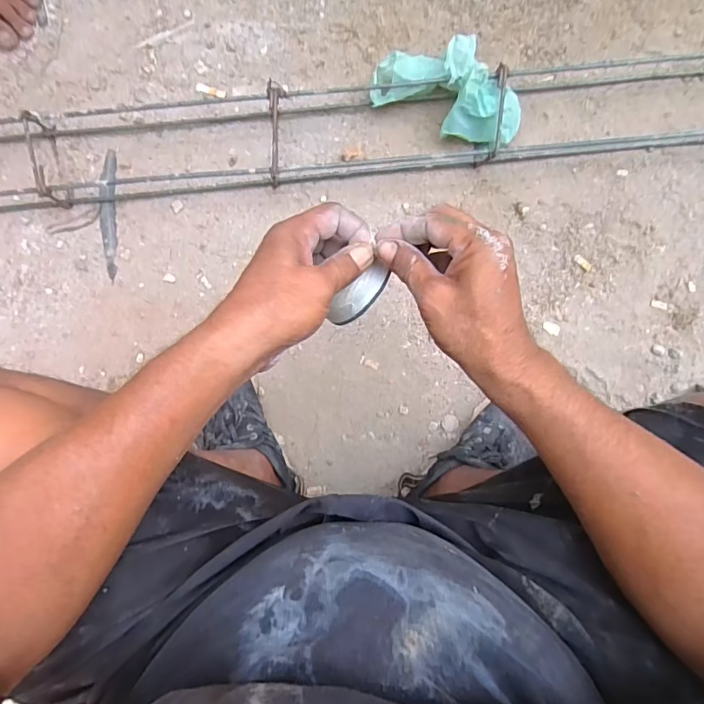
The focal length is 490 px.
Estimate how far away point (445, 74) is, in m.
0.62
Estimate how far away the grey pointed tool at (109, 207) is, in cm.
70.2
